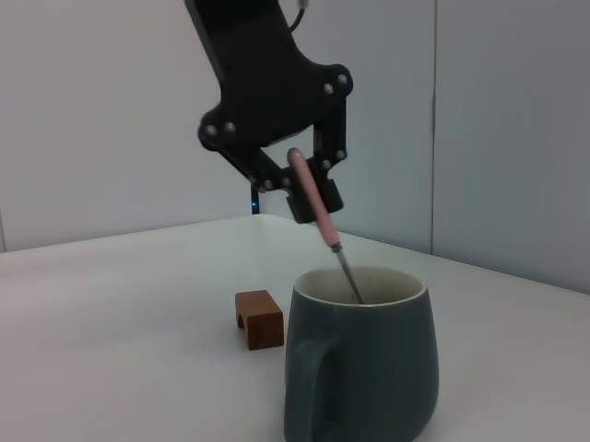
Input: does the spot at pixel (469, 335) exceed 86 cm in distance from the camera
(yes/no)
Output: No.
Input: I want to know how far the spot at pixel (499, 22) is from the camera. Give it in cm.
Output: 60.2 cm.
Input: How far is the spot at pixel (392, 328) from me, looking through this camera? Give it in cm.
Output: 29.6 cm.
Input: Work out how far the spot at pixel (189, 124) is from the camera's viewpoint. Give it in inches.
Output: 36.2 in.
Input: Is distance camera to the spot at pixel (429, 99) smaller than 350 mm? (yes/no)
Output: No.
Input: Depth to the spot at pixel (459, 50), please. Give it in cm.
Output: 64.7 cm.
